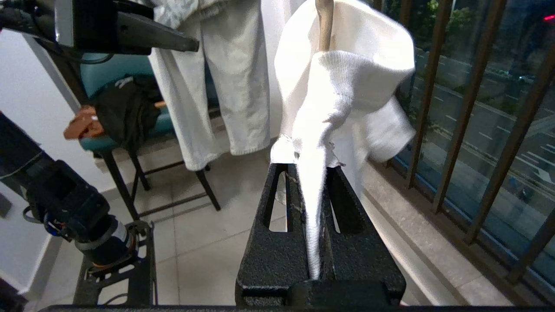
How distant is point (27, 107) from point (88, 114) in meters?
0.48

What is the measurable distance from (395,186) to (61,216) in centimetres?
99.9

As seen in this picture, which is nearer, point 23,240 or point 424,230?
point 424,230

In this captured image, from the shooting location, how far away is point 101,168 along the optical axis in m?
1.61

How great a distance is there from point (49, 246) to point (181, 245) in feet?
2.29

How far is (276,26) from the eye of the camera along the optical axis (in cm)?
145.5

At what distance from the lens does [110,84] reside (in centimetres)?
127.7

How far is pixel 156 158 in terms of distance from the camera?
5.676ft

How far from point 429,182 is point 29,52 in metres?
1.72

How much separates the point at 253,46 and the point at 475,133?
2.397 ft

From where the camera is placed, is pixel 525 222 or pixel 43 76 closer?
pixel 525 222

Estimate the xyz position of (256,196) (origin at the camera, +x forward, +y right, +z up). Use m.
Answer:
(1.589, -0.127, -0.228)

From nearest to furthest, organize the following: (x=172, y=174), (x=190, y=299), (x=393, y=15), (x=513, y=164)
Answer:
(x=513, y=164), (x=393, y=15), (x=190, y=299), (x=172, y=174)

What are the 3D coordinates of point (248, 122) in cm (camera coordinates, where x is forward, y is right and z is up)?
(114.9, -12.2, 13.3)

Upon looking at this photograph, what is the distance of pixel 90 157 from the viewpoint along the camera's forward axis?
1563 millimetres

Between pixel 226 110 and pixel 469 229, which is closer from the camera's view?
pixel 469 229

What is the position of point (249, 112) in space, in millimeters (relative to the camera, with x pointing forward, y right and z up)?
(1124, -114, 171)

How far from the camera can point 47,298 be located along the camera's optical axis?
1.29m

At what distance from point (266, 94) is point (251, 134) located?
0.18 meters

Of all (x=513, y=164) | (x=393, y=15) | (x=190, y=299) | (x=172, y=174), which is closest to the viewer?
(x=513, y=164)

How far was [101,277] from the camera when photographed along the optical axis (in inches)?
22.22

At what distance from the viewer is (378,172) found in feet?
3.78

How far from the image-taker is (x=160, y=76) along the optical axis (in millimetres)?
940
